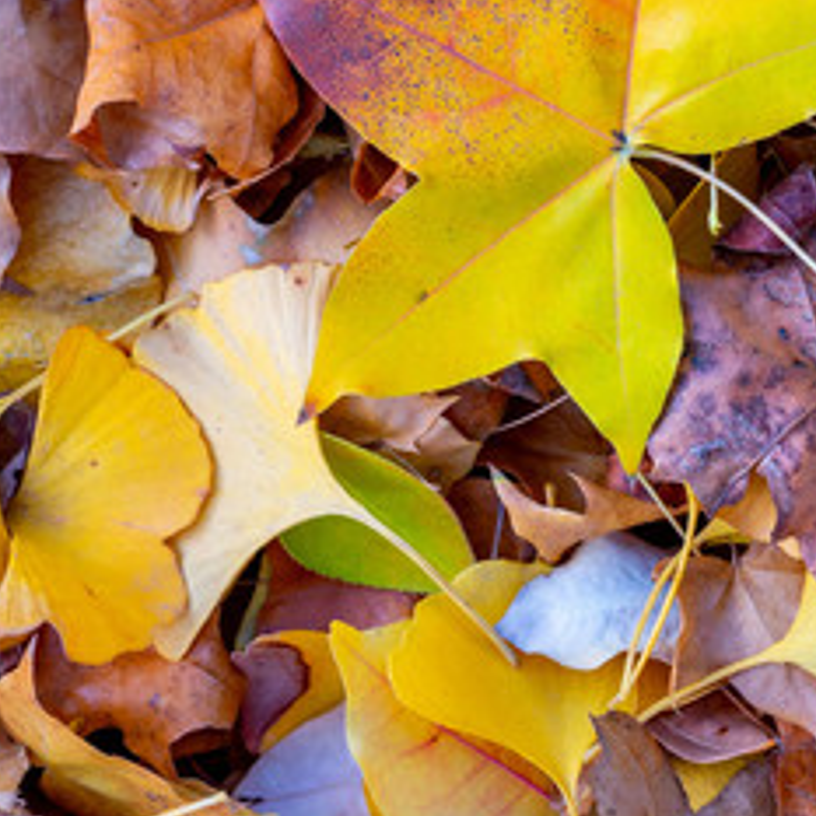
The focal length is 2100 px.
[INFO] the yellow ginkgo leaf at 250,429 z distance from camera (cm): 30.7
